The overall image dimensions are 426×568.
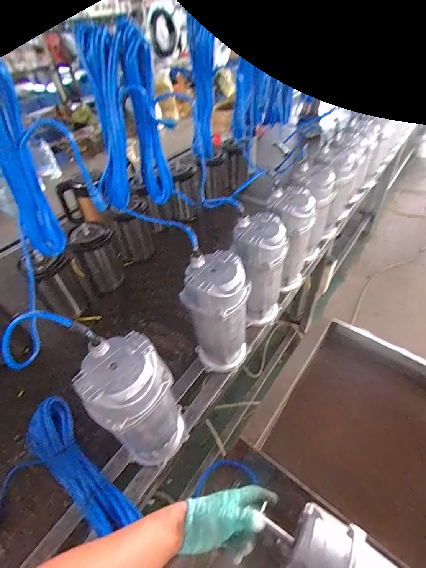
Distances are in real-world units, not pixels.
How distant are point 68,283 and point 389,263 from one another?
214.5cm

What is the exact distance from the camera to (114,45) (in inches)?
22.43

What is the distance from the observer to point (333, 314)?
6.144ft

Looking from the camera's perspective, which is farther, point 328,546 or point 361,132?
point 361,132

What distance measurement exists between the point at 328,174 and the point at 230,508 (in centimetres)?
83.6

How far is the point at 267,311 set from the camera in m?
0.832

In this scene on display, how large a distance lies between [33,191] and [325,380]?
2.828ft

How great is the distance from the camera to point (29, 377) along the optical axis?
0.848 m

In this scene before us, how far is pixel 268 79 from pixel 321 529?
1291mm

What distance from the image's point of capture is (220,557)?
1.111 m

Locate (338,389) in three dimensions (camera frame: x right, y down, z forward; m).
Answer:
(0.356, 0.297, 0.816)

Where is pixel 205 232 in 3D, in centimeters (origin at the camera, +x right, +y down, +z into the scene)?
(-3.2, -23.2, 130.2)

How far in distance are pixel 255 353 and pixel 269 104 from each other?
1240 mm

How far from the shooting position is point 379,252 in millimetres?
2150

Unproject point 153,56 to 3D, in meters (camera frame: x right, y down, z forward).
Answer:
(-0.221, -0.851, 1.081)

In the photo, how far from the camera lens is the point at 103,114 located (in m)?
0.623

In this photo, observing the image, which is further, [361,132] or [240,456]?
[361,132]

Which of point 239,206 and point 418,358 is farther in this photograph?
point 418,358

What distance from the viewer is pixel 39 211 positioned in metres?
0.627

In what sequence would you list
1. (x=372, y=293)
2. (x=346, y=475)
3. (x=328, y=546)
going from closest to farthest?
(x=328, y=546), (x=346, y=475), (x=372, y=293)

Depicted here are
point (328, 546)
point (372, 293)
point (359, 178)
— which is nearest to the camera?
point (328, 546)

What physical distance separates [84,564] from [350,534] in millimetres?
372

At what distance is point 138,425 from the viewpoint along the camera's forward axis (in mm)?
457
